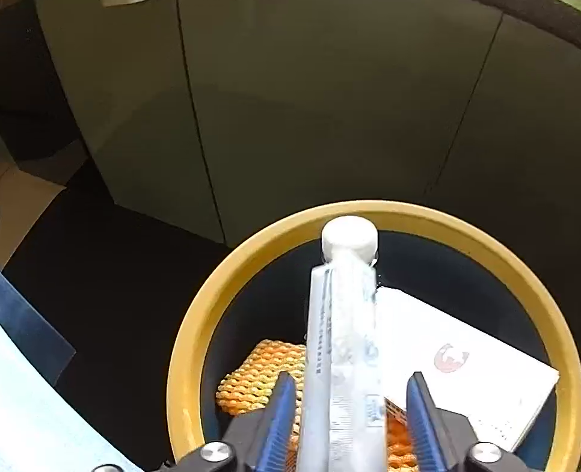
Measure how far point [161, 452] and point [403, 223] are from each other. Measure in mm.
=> That's roughly 753 mm.
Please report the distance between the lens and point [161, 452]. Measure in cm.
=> About 68 cm.
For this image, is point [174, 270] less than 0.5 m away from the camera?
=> No
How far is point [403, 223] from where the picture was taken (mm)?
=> I'd estimate 227 mm.
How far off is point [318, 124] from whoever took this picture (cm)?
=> It's roughly 51 cm from the lens.
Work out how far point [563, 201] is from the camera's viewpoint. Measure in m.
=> Approximately 0.40 m.
